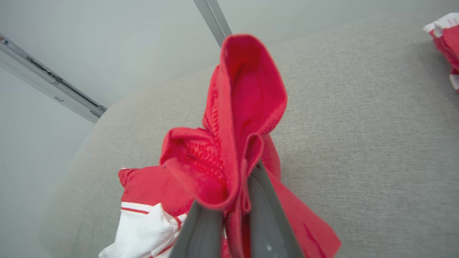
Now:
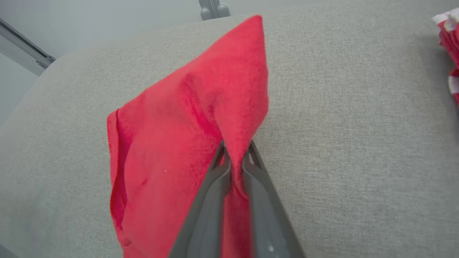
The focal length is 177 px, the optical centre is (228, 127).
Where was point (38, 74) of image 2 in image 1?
[94, 121]
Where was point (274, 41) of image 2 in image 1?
[286, 70]
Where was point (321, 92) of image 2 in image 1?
[332, 106]
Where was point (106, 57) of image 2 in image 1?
[151, 101]
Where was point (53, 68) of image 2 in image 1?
[108, 114]
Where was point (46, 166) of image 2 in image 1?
[108, 192]
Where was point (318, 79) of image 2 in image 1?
[328, 95]
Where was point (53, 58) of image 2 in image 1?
[103, 107]
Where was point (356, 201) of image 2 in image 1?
[378, 196]
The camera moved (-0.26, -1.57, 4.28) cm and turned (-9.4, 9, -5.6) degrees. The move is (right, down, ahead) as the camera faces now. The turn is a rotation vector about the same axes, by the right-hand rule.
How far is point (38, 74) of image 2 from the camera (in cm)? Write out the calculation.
Same point in image 1: (94, 121)
Lens distortion: too large to triangulate
Depth by eye ~ 81.4 cm
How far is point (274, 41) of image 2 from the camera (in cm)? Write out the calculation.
Same point in image 1: (286, 70)
Lens distortion: small
Corrected for the turn = (286, 70) rotated by (9.4, -9, 5.6) degrees = (266, 44)
Disparity in x = 266 - 274 = -8 px, too small to triangulate
Depth by eye ~ 26.9 cm
